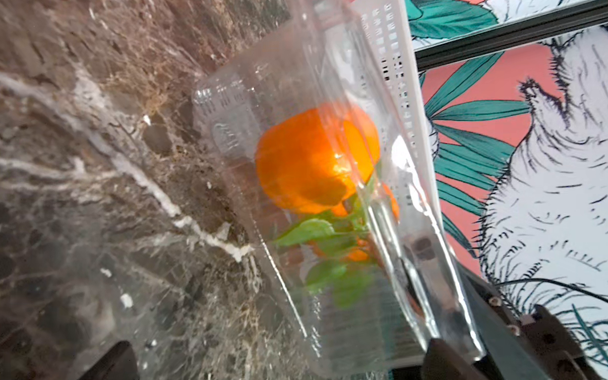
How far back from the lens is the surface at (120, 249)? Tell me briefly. Depth: 11.3 cm.
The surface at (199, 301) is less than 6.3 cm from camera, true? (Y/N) N
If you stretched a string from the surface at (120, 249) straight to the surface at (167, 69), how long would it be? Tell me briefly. Looks like 7.8 cm.
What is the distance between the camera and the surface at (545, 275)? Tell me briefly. Maybe 57.5 cm.
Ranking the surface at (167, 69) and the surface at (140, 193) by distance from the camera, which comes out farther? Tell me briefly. the surface at (167, 69)
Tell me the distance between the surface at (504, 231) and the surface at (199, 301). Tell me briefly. It comes to 59.5 cm.
